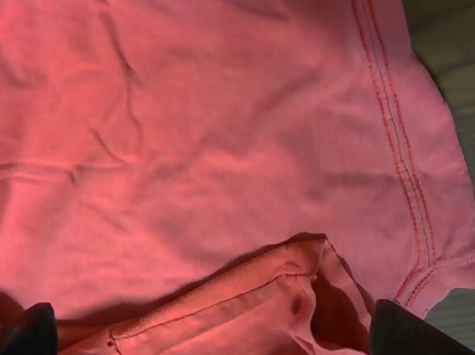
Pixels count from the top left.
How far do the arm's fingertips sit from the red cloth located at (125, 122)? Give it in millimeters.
140 millimeters.
